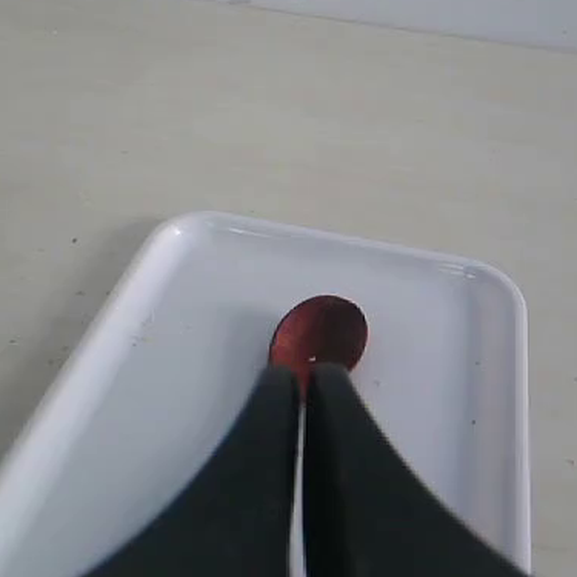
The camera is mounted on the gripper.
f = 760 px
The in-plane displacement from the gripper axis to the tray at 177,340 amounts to 0.063 m left and 0.114 m down.
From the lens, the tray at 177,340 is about 0.371 m away.
